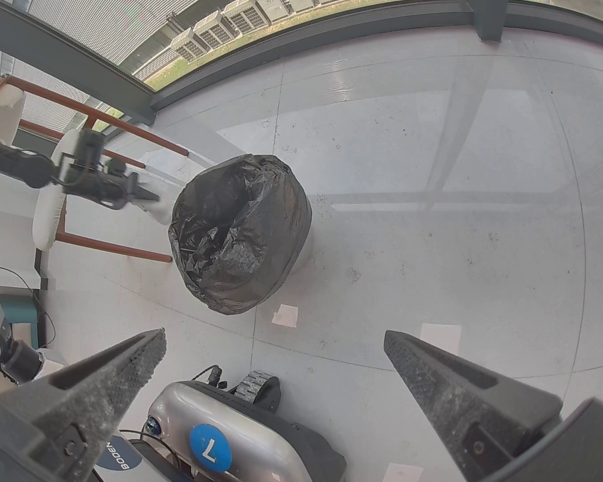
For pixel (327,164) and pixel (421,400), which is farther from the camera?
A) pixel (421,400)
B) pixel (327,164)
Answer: B
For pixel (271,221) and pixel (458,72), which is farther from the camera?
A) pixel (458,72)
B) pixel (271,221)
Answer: A
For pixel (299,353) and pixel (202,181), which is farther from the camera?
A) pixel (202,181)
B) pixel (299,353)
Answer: B
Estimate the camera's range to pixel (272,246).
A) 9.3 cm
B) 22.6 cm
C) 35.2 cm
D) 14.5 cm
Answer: C
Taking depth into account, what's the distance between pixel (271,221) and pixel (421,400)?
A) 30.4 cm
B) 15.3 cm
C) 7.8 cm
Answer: A
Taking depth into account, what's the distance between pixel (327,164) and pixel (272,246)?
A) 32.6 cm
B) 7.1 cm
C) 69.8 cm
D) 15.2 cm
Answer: A
